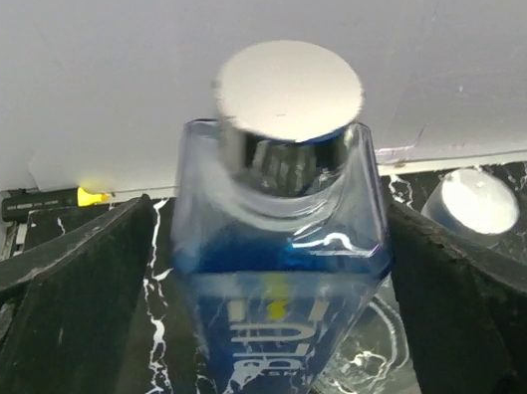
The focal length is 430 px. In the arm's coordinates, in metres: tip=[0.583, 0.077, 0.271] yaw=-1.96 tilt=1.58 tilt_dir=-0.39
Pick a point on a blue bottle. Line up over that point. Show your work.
Blue bottle: at (281, 249)
Where the gripper would land: (265, 210)
Offset right in the picture ≈ 0.003 m
Offset up in the picture ≈ -0.032 m
Picture right, in the arm's axes = (cos(yaw), sin(yaw)) = (cos(-1.96), sin(-1.96)) = (-0.379, -0.925)
Picture up, in the arm's axes = (-sin(yaw), cos(yaw)) = (0.925, -0.379)
Move = offset right × picture right + offset up × picture up = 0.003 × (-0.379, -0.925) + (-0.032) × (0.925, -0.379) = (-0.031, 0.009) m
New position = tip + move = (0.583, 0.077) + (-0.031, 0.009) = (0.552, 0.086) m
Length of the move = √((-0.031)² + 0.009²) = 0.032 m
Lined up already (within 0.02 m)? 0.032 ≥ 0.02, so no
